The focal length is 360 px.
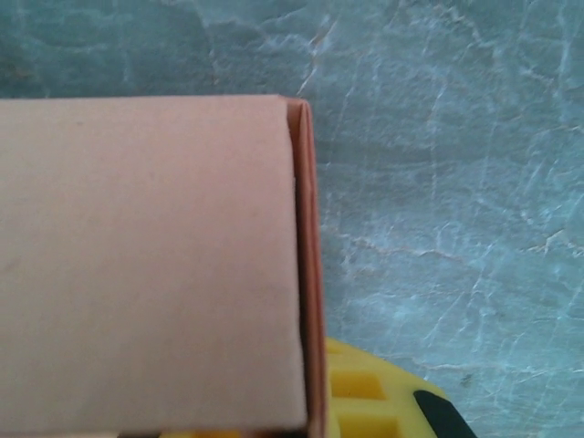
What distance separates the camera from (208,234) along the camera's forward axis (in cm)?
5.3

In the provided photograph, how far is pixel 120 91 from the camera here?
9.5 cm

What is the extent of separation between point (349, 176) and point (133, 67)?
0.221 ft

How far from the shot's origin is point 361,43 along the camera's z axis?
95 mm

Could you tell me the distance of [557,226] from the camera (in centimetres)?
12.8

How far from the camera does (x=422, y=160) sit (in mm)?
112

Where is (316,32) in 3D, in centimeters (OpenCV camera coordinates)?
(0.5, -4.8, 9.3)

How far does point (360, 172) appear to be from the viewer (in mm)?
112

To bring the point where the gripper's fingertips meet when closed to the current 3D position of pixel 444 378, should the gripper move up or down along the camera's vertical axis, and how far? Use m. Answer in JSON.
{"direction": "down", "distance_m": 0.038}

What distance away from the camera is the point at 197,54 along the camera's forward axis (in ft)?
0.303

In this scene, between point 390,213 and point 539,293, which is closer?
point 390,213

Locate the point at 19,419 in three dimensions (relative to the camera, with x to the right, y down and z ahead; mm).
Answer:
(-36, 26, 46)

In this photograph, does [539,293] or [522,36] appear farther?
[539,293]

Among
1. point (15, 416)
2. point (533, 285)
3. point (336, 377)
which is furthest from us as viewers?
point (533, 285)

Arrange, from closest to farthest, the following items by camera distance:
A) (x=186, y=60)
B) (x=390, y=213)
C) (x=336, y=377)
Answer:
(x=336, y=377) < (x=186, y=60) < (x=390, y=213)

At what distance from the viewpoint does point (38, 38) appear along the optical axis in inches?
3.45

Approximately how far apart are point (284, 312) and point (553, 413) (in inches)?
8.09

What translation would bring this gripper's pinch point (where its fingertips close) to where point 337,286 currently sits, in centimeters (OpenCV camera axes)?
(1.5, -1.0, 3.7)

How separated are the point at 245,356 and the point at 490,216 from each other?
107mm

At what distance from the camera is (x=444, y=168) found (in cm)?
11.4

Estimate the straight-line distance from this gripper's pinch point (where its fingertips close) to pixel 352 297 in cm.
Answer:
4.6

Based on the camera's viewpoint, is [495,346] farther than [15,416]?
Yes

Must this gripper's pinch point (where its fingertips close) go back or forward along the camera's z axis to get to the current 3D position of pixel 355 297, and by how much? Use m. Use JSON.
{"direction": "forward", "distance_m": 0.041}

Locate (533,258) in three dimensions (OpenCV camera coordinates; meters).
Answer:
(0.090, 0.016, 0.134)

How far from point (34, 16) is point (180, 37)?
0.112 feet

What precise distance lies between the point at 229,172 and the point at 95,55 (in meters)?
0.064
